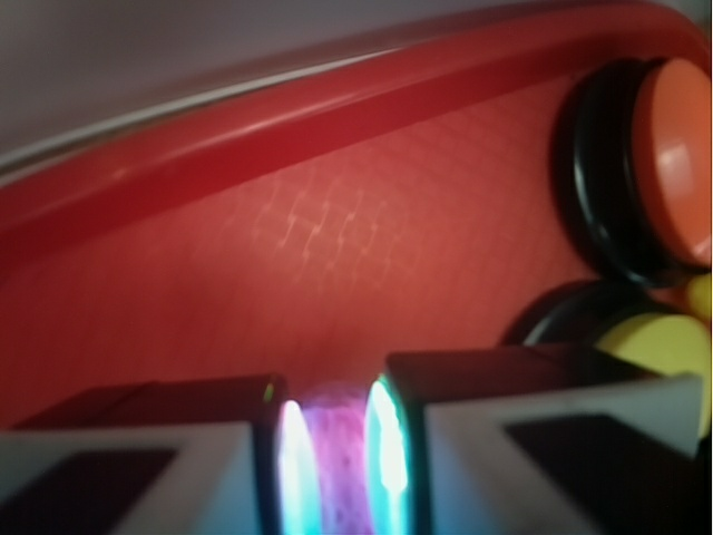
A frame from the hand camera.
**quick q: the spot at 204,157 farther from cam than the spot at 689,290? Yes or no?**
No

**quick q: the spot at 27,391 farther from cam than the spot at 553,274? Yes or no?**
No

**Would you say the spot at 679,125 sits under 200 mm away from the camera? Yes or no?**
Yes

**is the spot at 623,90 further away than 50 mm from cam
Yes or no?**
Yes

